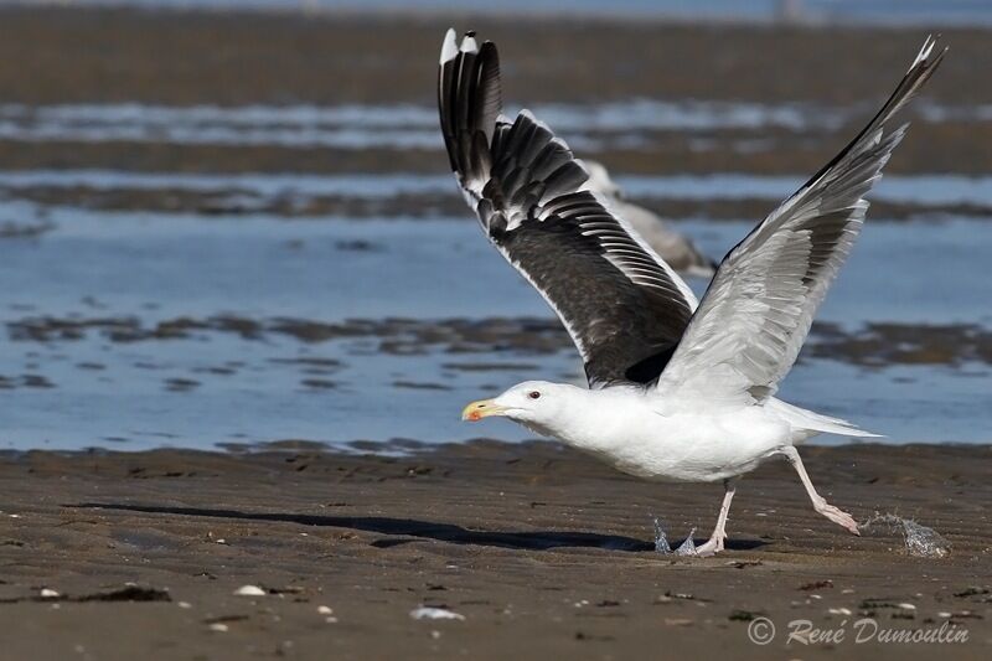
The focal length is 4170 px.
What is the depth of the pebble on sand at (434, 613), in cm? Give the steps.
Edges: (410, 613), (463, 615)
True span ≈ 17.8 cm
Span in the image = sqrt((463 - 410)^2 + (615 - 613)^2) = 53 px
Distance from the camera = focal length * true span / span in the image = 4170 * 17.8 / 53 = 1400.5 cm
